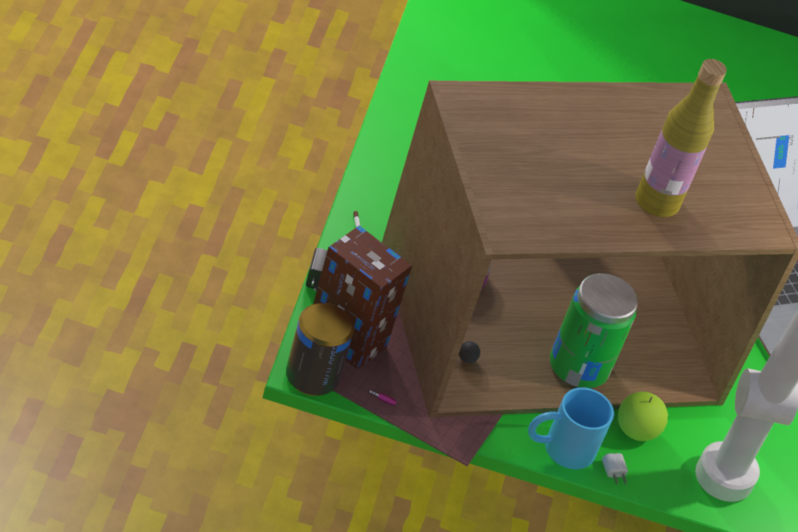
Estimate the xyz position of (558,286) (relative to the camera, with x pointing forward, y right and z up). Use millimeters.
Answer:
(2897, 229, -29)

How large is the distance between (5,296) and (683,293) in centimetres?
153.1

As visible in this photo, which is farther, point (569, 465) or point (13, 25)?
point (13, 25)

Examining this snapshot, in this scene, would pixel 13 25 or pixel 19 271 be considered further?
pixel 13 25

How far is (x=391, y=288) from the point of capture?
8.635 feet

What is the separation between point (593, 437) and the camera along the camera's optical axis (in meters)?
2.640

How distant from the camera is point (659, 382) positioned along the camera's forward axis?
2.809 metres

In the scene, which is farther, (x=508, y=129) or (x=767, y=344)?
(x=767, y=344)

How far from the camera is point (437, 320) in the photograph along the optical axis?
2.648 m

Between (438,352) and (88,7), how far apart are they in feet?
7.002

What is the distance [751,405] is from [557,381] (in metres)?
0.305

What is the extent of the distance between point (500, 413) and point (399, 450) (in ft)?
3.731

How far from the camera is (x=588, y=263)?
2.943m

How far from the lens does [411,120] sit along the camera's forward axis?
3.093 m

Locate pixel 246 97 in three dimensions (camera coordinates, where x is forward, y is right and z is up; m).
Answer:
(4.425, -0.335, 0.370)

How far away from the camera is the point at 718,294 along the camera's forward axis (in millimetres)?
2804

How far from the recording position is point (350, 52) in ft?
15.098
